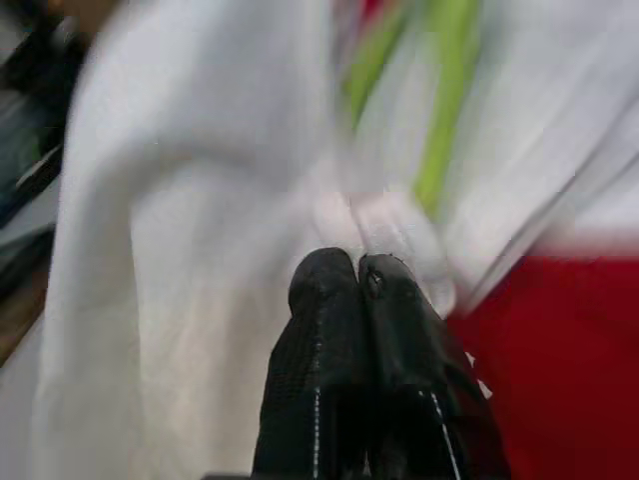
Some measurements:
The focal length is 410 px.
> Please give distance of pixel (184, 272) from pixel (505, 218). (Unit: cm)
8.4 cm
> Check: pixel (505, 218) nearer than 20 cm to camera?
Yes
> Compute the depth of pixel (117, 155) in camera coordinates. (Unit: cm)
9.3 cm
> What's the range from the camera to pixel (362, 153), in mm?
117 mm
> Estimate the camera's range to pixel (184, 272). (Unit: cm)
10.1 cm
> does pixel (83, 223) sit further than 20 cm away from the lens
No
